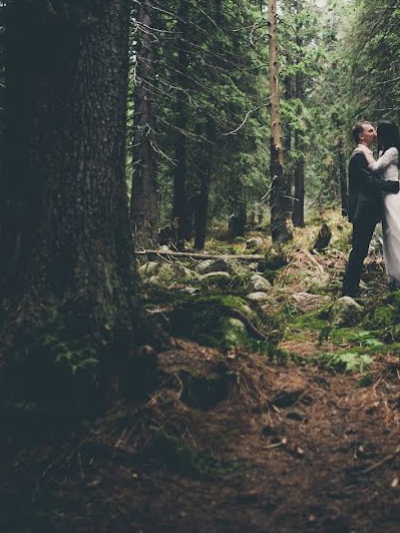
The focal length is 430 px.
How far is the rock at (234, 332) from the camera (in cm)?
382.0
